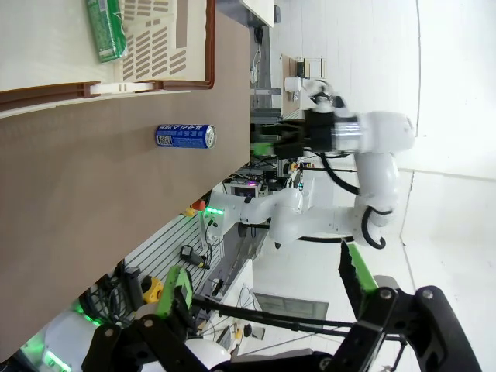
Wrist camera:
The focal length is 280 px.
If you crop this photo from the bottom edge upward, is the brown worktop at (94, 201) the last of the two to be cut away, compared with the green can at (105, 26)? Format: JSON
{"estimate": "no"}
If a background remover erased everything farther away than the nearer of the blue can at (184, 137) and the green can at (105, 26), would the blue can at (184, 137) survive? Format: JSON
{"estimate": "no"}
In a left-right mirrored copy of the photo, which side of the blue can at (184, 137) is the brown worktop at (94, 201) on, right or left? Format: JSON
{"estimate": "right"}
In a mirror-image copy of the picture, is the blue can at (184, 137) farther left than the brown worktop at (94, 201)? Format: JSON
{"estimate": "yes"}
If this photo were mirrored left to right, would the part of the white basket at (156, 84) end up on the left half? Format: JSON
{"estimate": "no"}
